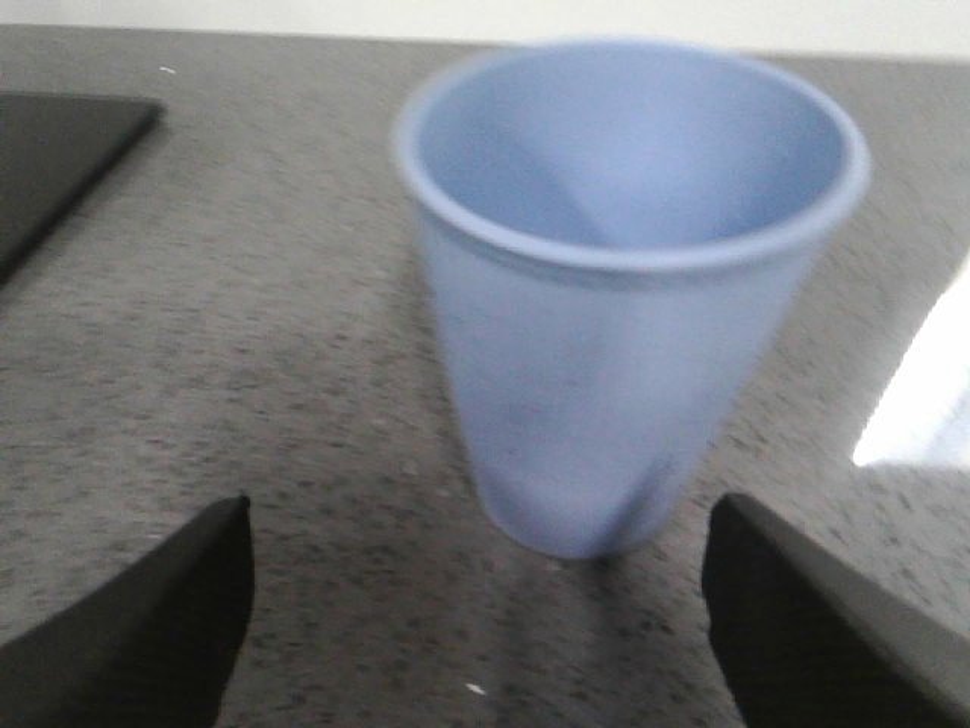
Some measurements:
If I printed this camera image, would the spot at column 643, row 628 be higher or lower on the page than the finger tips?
lower
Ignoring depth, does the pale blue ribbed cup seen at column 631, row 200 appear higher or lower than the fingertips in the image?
higher
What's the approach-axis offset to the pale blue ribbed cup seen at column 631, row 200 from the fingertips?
8.5cm
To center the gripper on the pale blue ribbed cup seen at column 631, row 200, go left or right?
right
